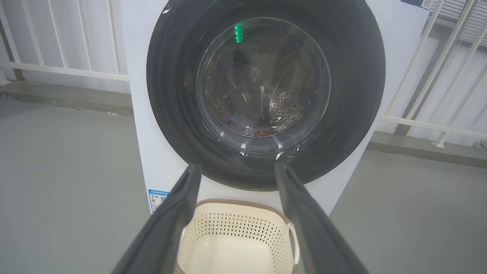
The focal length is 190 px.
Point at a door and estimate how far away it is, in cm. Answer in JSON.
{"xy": [171, 95], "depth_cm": 37.9}
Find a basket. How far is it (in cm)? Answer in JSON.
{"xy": [236, 228], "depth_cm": 55.3}
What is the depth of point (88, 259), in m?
0.449
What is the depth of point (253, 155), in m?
0.447
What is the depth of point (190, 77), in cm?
38.6
